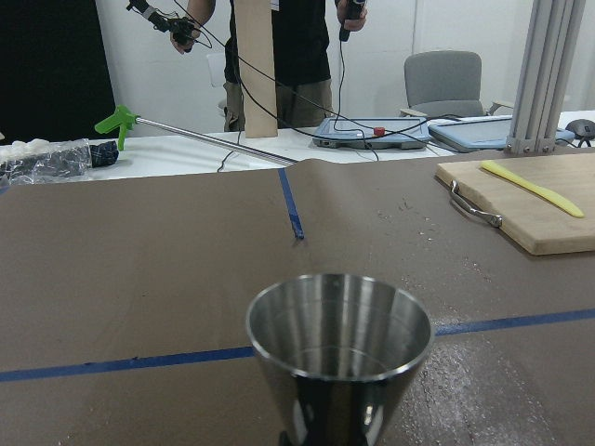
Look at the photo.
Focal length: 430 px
quick check: the point at (x=156, y=166) or the point at (x=427, y=281) closer to cam?

The point at (x=427, y=281)

I need to know if the point at (x=372, y=246) is closer than 1000 mm to the camera.

Yes

What depth would a depth sensor at the camera report for the point at (x=372, y=271) in mm?

393 mm

How far does the camera sit from the point at (x=45, y=303) in mm?

366 mm

Give the depth of the point at (x=139, y=143) relative to the camera. (in mm)

1223 mm

How far is the point at (x=421, y=29) from me, looking through this camera in mm?

2432 mm

